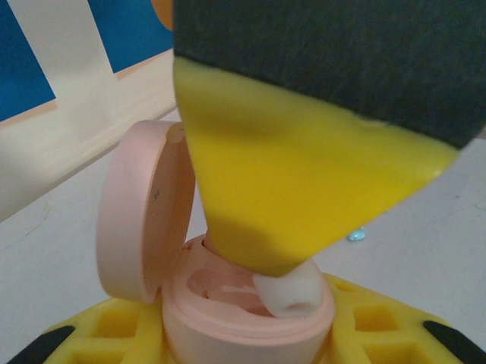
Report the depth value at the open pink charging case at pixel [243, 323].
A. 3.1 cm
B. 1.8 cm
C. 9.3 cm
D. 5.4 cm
D
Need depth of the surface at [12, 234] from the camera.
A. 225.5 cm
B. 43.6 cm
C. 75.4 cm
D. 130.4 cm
B
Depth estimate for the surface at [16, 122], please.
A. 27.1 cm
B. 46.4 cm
B
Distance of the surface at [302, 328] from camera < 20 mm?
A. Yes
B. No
B
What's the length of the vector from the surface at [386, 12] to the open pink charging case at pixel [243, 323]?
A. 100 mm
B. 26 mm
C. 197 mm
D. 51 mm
D
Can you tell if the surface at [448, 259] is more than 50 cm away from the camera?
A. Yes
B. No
B
